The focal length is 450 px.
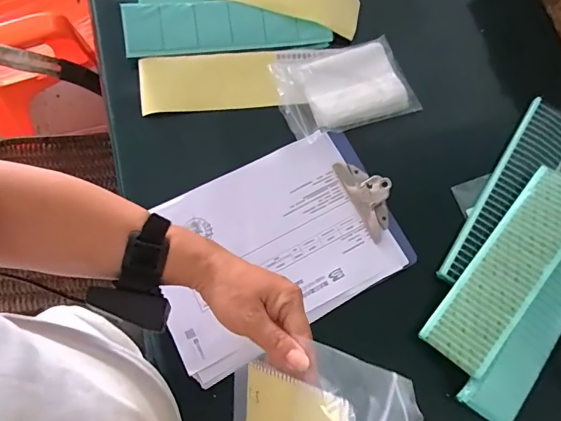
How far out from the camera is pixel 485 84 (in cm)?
91.2

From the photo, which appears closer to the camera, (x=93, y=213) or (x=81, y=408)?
(x=81, y=408)

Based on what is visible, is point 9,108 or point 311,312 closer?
point 311,312

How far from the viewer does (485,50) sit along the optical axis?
877 millimetres

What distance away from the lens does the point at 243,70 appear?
64.1 cm

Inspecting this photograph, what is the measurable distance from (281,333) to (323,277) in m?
0.20

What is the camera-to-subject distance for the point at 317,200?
605 millimetres

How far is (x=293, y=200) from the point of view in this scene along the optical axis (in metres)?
0.60

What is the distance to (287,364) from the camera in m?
0.37

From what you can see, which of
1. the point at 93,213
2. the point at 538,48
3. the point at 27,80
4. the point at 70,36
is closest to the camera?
the point at 93,213

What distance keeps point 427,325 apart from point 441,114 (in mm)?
564

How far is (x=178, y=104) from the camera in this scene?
63.1 centimetres

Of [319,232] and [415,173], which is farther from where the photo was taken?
[415,173]

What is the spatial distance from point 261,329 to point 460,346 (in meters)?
0.28

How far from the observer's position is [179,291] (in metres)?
0.55

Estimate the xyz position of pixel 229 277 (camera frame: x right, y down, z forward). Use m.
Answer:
(-0.044, 0.058, 0.391)

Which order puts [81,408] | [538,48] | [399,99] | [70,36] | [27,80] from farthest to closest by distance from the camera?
[27,80] → [70,36] → [538,48] → [399,99] → [81,408]

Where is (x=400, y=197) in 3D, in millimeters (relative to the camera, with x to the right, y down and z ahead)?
(279, -31, 1054)

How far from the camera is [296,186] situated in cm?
60.7

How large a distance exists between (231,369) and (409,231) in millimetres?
667

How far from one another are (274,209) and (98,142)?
1.900 ft

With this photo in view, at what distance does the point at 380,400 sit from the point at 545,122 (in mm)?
519

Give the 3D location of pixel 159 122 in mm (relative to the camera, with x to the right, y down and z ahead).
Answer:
(-169, -122, 628)
